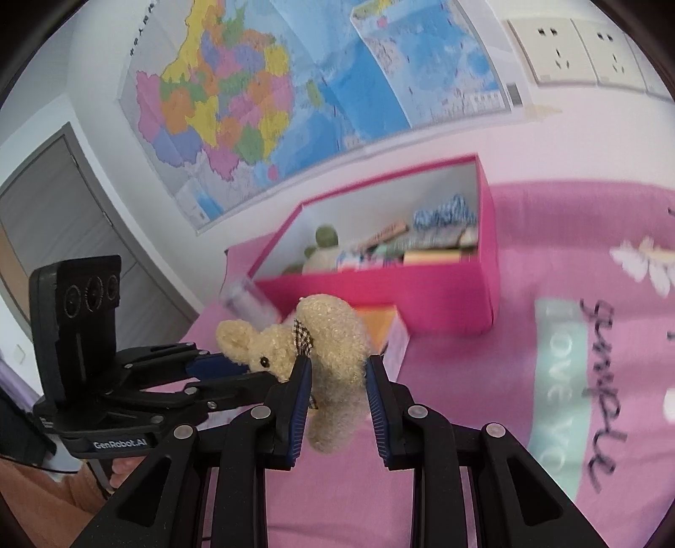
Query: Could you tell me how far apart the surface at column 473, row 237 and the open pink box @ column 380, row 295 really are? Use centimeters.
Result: 11 cm
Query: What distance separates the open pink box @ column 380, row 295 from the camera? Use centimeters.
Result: 21 cm
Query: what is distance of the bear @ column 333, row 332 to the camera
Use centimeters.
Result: 12 cm
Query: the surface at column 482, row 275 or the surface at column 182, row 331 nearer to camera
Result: the surface at column 482, row 275
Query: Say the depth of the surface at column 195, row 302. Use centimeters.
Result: 142 cm
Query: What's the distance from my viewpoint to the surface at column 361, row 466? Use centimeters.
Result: 17 cm
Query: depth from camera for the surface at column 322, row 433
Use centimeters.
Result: 11 cm
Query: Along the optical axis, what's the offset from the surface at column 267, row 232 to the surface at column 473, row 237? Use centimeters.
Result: -36 cm
